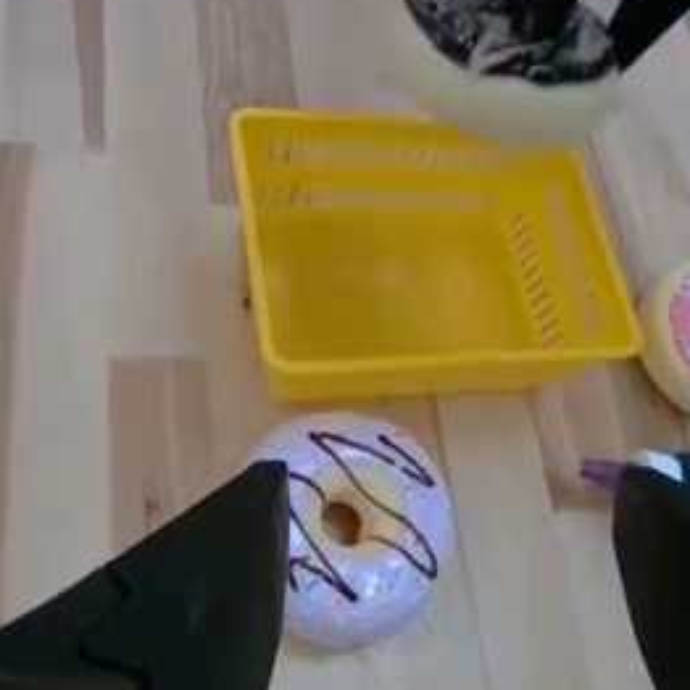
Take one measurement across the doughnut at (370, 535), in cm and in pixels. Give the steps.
Real size ≈ 7.9 cm
Edges: (339, 415), (382, 635)
Size in pixels = √((382 - 339)² + (635 - 415)²) = 224 px
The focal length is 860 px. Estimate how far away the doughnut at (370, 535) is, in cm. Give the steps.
Distance = focal length · real size / size in pixels = 860 · 7.9 / 224 = 30.3 cm
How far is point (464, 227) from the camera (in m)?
0.413
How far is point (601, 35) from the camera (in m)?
0.291
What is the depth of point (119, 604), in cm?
6.8
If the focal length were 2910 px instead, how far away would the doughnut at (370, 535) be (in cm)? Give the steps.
Distance = focal length · real size / size in pixels = 2910 · 7.9 / 224 = 102.6 cm
